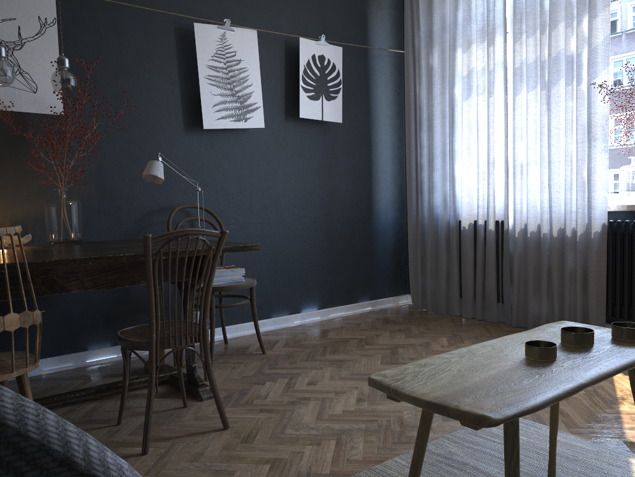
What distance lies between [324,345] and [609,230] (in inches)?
73.9

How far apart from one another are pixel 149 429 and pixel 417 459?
1234 millimetres

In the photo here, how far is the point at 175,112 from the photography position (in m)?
3.51

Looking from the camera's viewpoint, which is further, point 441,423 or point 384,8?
point 384,8

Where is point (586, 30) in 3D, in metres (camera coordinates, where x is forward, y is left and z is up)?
(3.34, -1.63, 1.31)

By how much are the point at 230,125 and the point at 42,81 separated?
1.14m

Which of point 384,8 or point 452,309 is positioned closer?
point 452,309

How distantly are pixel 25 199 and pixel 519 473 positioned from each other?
289 centimetres

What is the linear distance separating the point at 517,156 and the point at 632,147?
0.70 metres

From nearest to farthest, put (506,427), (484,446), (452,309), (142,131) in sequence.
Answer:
(506,427)
(484,446)
(142,131)
(452,309)

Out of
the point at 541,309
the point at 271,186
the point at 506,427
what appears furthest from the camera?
the point at 271,186

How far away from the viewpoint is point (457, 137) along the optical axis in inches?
165

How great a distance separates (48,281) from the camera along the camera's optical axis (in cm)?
217

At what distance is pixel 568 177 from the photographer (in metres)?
3.44

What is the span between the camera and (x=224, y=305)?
314 centimetres

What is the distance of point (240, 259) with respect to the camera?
384 cm

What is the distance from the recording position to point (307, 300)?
4.21 meters

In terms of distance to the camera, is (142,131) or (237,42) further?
(237,42)

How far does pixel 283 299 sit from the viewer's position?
160 inches

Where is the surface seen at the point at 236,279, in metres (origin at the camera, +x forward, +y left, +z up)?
(3.25, 0.48, -0.19)

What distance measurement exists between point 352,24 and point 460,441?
3430 millimetres

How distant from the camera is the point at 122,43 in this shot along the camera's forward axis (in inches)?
129

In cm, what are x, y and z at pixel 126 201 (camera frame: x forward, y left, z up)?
(334, 116, 28)
